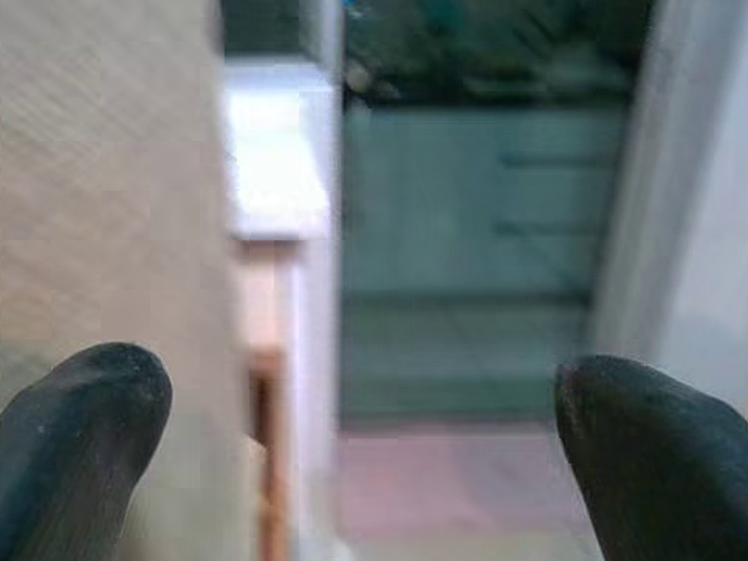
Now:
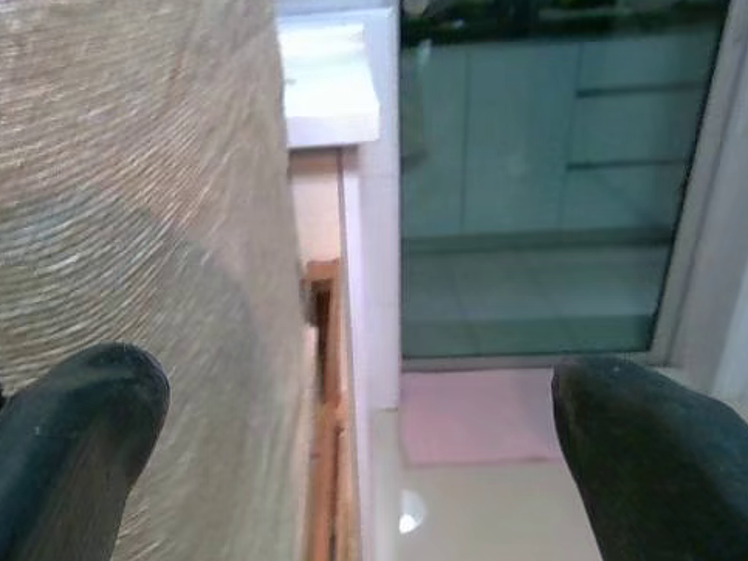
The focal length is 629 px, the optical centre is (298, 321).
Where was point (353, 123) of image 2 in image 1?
[300, 212]
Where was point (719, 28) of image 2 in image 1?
[625, 111]
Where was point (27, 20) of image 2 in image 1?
moved
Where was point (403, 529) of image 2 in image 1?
out of view
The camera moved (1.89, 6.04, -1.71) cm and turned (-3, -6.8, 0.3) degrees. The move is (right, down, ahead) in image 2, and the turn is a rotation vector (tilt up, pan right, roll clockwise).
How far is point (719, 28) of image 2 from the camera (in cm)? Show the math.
In image 1: (625, 111)
Lens distortion: too large to triangulate
Depth by eye ≈ 120.3 cm
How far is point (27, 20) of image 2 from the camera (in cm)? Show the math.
In image 1: it moved, so can't triangulate
Depth by eye ≈ 11.4 cm
